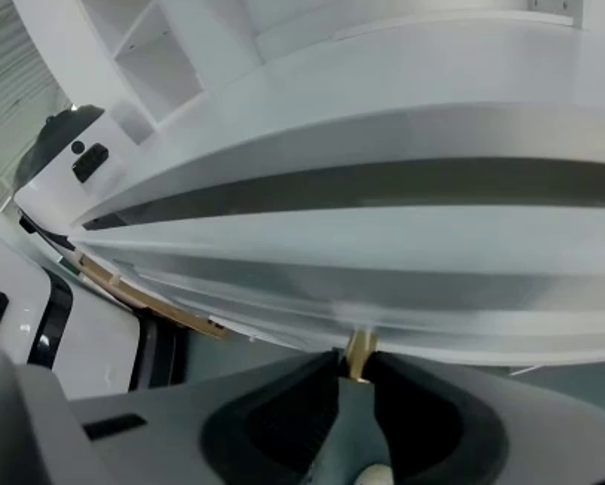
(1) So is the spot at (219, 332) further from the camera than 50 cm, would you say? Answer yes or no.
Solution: Yes.
